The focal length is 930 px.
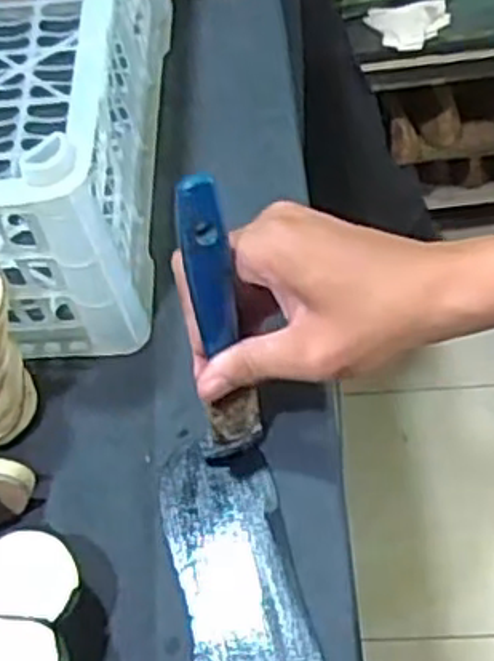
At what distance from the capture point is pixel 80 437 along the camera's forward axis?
1.688 feet

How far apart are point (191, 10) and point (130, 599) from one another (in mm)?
434

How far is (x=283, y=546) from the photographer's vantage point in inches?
18.29

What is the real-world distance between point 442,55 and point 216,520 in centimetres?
70.7

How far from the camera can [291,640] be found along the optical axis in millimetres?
438

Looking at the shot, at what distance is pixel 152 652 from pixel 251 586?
57mm

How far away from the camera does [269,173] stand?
632 millimetres

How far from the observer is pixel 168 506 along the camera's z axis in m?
0.487

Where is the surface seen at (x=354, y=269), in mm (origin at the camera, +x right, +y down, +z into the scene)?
(48, -27, 419)

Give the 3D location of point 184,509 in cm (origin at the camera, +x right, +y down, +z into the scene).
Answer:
(-3.3, 9.4, 48.4)

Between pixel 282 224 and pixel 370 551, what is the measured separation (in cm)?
97.1

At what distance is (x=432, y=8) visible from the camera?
1034 millimetres

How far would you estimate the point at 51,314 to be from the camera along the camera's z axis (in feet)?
1.774

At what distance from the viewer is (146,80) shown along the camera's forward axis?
2.101 ft

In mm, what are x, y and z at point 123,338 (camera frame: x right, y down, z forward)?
(-70, 5, 538)

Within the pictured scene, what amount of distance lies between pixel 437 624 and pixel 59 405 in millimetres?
897

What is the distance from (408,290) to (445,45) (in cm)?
67.6

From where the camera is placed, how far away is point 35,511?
19.42 inches
